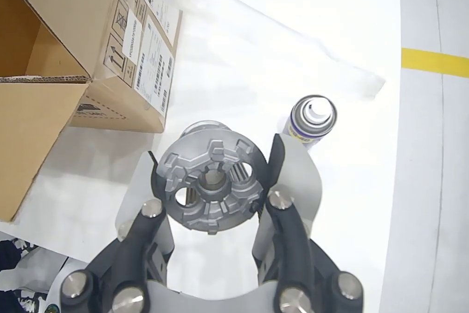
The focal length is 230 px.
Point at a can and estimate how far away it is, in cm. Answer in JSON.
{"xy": [314, 115], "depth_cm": 20.9}
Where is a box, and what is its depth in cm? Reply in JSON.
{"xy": [44, 40], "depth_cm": 41.1}
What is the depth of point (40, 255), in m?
0.971
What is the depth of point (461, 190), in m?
0.769
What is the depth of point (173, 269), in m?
0.307
